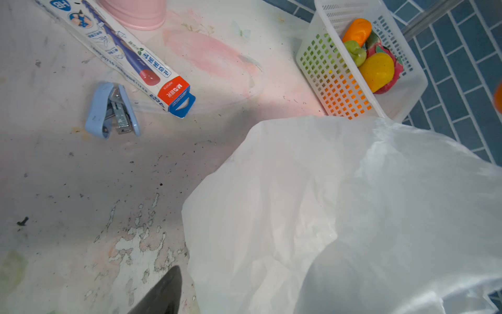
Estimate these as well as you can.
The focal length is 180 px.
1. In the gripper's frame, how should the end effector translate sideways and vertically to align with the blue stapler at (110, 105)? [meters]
left: 0.158 m, up: 0.057 m
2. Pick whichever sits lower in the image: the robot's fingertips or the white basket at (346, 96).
the robot's fingertips
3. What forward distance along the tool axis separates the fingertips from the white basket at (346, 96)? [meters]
0.304 m
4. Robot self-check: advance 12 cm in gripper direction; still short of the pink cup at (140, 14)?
yes
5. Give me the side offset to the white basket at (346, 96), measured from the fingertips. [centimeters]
right: 19.8 cm
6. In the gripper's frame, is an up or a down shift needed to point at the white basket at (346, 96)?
up
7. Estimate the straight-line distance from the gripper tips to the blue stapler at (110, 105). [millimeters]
228 mm
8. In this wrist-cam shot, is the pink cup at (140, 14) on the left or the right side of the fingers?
left
